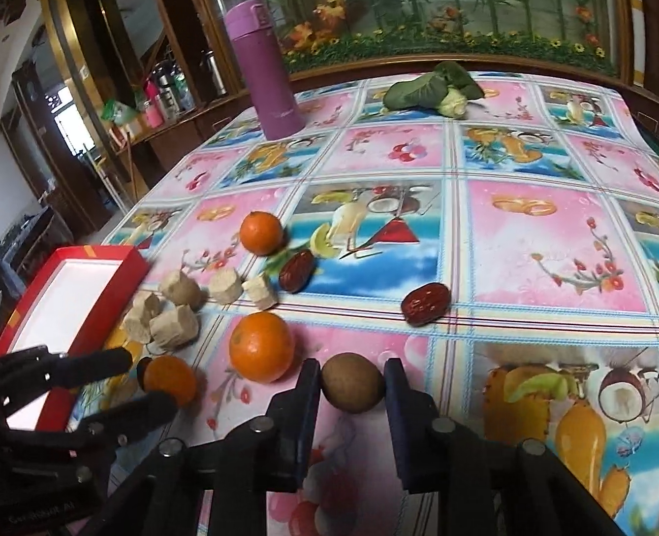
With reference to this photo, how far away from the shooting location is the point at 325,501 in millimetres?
99

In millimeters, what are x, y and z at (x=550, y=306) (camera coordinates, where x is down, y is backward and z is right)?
(19, -133, 121)

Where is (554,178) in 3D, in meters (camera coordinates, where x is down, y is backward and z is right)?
(-0.086, -0.209, 0.199)

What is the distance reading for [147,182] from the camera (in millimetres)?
1831

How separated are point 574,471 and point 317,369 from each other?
122mm

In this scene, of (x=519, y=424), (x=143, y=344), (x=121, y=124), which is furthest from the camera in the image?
(x=121, y=124)

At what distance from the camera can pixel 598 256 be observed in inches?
5.62

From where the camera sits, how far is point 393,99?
15.04 inches

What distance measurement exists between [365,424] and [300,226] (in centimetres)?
16.3

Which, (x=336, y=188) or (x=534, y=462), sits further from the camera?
(x=336, y=188)

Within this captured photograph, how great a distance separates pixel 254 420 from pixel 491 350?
0.371ft

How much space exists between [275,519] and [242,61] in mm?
481

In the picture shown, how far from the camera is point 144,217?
14.51 inches

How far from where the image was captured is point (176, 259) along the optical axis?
0.876ft

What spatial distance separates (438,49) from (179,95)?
1.401 m

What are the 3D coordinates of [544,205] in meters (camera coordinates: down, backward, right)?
(-0.053, -0.188, 0.164)

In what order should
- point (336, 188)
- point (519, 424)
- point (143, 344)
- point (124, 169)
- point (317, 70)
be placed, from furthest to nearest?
point (124, 169) → point (317, 70) → point (336, 188) → point (143, 344) → point (519, 424)

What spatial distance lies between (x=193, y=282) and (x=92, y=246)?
217 millimetres

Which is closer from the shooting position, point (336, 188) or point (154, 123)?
point (336, 188)

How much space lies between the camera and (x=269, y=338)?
0.445 ft

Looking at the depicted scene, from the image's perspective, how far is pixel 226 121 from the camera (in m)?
1.353

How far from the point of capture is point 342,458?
11.2 centimetres

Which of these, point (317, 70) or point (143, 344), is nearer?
point (143, 344)
